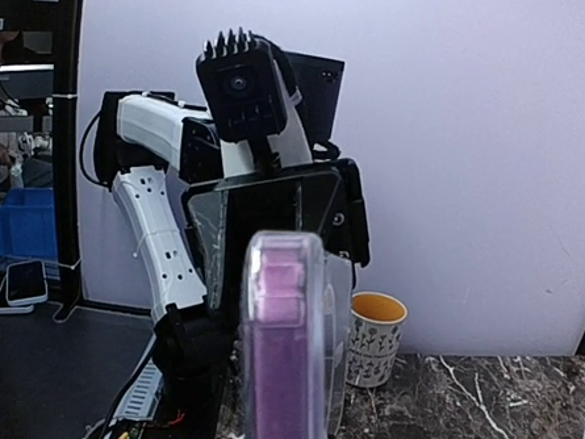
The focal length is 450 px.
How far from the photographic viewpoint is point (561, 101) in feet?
2.098

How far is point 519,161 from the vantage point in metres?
0.674

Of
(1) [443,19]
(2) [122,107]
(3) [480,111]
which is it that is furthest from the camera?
(3) [480,111]

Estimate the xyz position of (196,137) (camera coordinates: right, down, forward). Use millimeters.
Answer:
(-80, -69, 367)

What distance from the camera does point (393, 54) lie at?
2.027 feet

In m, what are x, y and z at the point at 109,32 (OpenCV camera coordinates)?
(-0.272, -0.281, 0.597)

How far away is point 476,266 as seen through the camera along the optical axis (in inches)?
28.76

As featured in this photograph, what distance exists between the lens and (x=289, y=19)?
1.963ft

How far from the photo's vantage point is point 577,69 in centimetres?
62.0

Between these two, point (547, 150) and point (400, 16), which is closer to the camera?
point (400, 16)

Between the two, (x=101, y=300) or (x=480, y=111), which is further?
(x=101, y=300)

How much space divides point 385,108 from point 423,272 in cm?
28.0

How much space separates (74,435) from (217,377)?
0.218 m

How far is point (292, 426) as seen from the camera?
0.057 meters

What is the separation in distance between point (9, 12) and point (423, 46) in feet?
2.268

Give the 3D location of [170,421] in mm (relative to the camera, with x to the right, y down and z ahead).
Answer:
(-150, 247, 501)

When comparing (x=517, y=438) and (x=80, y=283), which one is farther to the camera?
(x=80, y=283)

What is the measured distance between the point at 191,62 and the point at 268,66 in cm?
46.3

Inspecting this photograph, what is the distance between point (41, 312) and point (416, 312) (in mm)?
649

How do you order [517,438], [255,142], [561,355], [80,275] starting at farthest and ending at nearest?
1. [561,355]
2. [80,275]
3. [517,438]
4. [255,142]

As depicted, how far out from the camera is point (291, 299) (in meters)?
0.060

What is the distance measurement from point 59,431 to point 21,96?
1.945ft

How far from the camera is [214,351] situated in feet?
1.607
